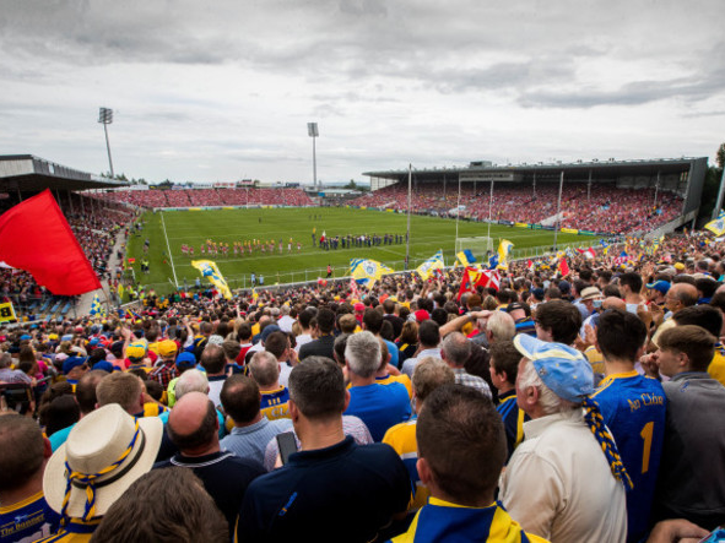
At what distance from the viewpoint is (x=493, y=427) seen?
1663 mm

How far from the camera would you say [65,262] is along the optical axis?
798 cm

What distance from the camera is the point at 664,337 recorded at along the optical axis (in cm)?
302

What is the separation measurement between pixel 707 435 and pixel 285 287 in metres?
26.3

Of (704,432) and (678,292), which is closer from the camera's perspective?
(704,432)

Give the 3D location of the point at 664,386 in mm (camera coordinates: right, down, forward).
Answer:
(2192, 839, 2856)

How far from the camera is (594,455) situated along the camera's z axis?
2.09 meters

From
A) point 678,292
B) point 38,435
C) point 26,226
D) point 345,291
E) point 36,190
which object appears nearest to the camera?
point 38,435

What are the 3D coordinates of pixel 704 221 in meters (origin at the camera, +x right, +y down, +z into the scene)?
(42.19, -6.18, 48.35)

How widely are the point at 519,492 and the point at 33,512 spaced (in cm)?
295

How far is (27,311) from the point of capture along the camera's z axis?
890 inches

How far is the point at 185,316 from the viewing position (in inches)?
648

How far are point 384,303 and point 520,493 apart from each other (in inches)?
261

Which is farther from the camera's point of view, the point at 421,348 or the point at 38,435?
the point at 421,348

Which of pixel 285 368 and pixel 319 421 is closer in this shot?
pixel 319 421

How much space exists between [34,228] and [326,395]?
27.6ft

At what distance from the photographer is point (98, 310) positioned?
57.1 feet

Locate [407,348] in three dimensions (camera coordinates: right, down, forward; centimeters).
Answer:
(72, 122, 631)

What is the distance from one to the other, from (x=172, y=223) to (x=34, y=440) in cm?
6566

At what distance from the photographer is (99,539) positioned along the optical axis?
49.1 inches

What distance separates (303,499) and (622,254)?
2575 centimetres

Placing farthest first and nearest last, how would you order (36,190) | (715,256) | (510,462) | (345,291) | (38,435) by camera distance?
(36,190), (345,291), (715,256), (38,435), (510,462)

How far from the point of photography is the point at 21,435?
8.34 ft
